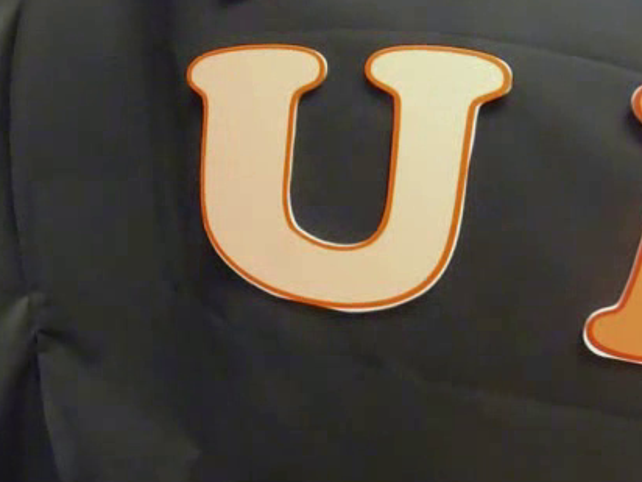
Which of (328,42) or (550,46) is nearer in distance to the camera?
(550,46)

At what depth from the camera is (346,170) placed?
500 millimetres

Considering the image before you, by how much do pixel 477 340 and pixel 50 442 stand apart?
0.634 meters

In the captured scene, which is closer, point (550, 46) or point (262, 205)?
point (550, 46)

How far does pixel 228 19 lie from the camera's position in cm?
52.4

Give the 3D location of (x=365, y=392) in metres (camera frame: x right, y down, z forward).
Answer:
(0.049, 0.185, 0.516)

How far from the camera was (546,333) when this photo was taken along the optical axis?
0.445 meters

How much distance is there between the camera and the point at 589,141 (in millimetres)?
421

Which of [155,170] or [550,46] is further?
[155,170]

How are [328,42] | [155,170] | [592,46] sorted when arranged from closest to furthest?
1. [592,46]
2. [328,42]
3. [155,170]

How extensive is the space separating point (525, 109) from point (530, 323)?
23.6cm

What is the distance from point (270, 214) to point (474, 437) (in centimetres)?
35.0

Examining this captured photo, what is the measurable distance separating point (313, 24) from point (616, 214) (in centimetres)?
37.2

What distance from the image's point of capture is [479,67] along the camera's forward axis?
0.446 metres

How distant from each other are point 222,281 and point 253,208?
4.19 inches

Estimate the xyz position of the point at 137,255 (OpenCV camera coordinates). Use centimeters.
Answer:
(-22.8, 1.2, 59.6)

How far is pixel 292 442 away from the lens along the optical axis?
559mm

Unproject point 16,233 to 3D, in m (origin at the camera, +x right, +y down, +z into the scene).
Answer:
(-0.412, -0.034, 0.593)

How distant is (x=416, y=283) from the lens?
0.487 m

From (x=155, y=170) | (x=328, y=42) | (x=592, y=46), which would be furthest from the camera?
(x=155, y=170)

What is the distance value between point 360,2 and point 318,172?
8.62 inches

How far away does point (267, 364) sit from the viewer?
0.557 metres

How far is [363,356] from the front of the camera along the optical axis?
511 mm
